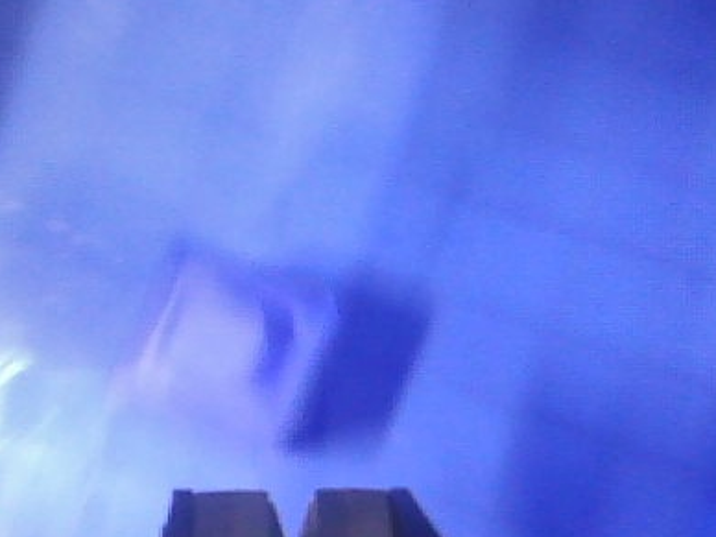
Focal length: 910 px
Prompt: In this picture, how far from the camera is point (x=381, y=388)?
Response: ~30.4 centimeters

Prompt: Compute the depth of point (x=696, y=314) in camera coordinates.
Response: ~31.7 centimeters

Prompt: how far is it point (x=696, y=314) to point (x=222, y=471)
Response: ~16.7 centimeters

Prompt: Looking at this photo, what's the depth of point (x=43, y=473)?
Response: ~28.9 centimeters

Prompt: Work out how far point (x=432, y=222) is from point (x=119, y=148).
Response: ~11.1 centimeters

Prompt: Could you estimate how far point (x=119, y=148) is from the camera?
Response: ~31.2 centimeters

